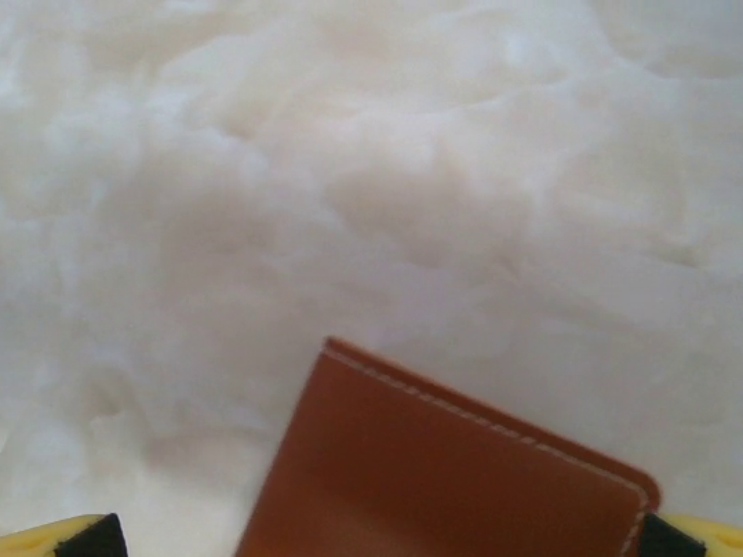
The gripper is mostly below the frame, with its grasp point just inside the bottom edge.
Input: The card holder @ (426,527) is how far from the camera, in centimeters? Roughly is fine. Answer in a sentence.
Output: The card holder lies at roughly 11 cm from the camera.
Input: Could you tell me how far to the left or right the card holder is from the fingers, in centimeters? Roughly is fine. Answer in a sentence.
Output: The side-to-side move that centers the gripper on the card holder is 1 cm to the right.
